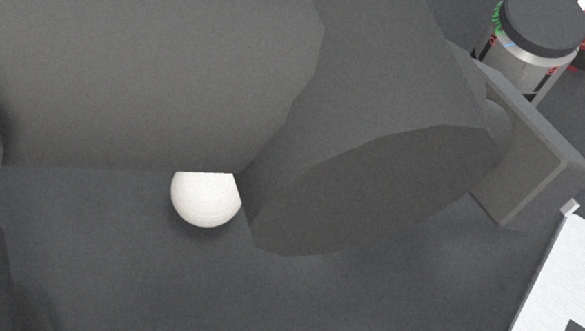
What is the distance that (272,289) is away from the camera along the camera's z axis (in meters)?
0.59

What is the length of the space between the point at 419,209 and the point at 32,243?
0.35 m

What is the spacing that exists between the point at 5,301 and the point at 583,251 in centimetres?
45.8

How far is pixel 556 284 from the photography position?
24.42 inches

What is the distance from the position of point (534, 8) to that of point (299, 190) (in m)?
0.39

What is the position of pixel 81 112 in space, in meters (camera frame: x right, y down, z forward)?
(-0.064, -0.016, 0.229)

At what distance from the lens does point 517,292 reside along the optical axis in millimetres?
624

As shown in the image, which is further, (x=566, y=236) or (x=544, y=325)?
(x=566, y=236)

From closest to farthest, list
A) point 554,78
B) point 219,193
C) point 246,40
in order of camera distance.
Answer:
point 246,40 < point 219,193 < point 554,78

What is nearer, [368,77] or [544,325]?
[368,77]

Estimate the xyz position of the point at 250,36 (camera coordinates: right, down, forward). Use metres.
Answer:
(-0.014, -0.044, 0.257)

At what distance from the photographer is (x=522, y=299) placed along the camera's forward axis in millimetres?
614

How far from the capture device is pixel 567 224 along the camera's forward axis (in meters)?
0.65

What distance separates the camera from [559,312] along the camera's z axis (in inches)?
23.94

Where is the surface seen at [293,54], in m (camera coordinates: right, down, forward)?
(0.000, -0.039, 0.268)

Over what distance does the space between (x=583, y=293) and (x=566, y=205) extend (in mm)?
206

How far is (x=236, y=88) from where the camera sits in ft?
0.84

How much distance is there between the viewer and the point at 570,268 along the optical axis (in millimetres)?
630

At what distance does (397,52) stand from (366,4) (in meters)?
0.02

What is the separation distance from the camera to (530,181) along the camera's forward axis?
1.351 ft

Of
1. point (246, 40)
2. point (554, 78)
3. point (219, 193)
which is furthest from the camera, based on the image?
point (554, 78)

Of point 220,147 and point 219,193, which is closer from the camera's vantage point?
point 220,147

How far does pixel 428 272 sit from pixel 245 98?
39.8 centimetres
